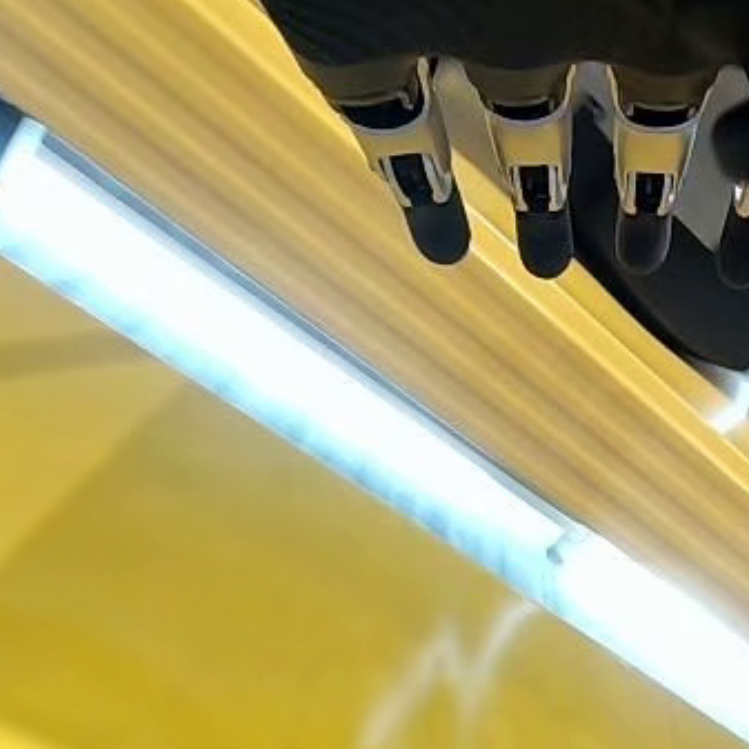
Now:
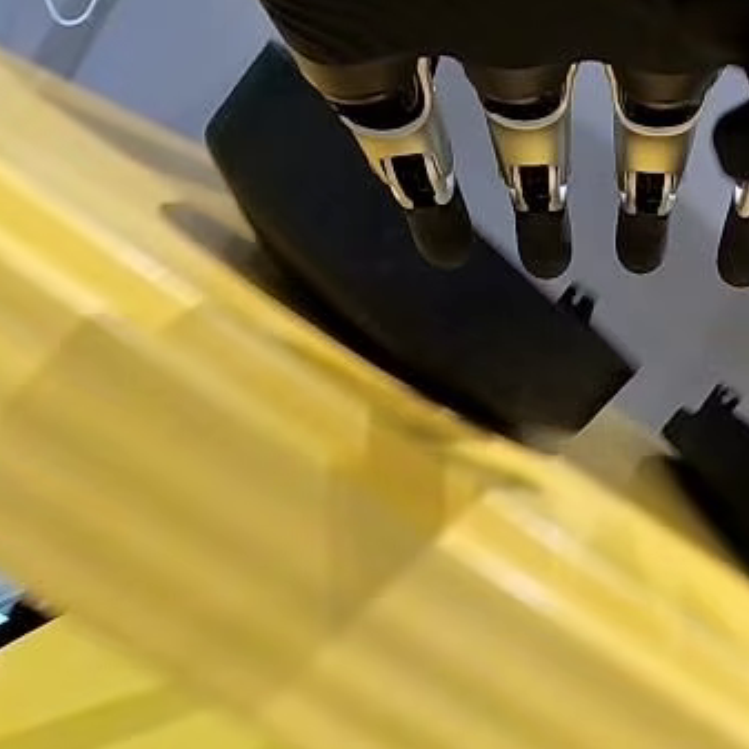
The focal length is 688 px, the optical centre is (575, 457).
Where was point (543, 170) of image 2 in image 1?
on the gripper
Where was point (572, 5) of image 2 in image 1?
on the gripper
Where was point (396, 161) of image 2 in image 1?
on the gripper
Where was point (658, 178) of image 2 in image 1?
on the gripper
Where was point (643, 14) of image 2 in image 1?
on the gripper
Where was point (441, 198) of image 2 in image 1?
on the gripper
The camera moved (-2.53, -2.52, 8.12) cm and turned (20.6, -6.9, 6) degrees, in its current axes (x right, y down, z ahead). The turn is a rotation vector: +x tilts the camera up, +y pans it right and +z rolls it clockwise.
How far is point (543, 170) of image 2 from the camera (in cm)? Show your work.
Match in image 1: it moves with the camera, so can't triangulate
Depth by eye ~ 16.5 cm
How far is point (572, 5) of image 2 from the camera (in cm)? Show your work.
Match in image 1: it moves with the camera, so can't triangulate
Depth by eye ~ 6.9 cm
